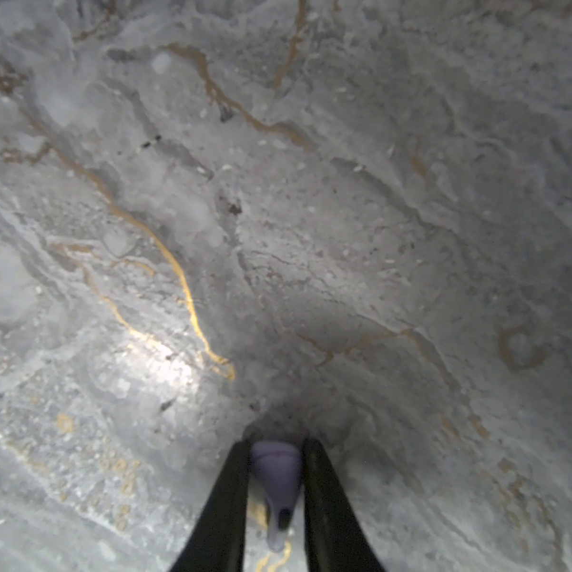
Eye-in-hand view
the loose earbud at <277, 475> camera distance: 9 cm
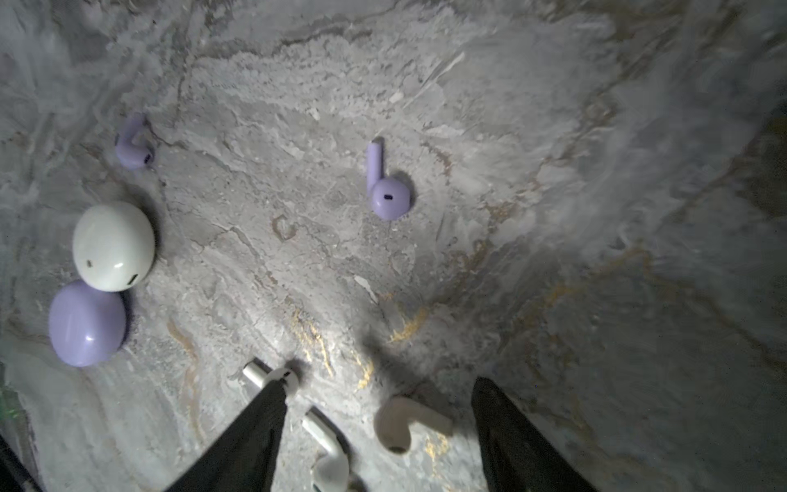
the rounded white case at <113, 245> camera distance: 15 cm
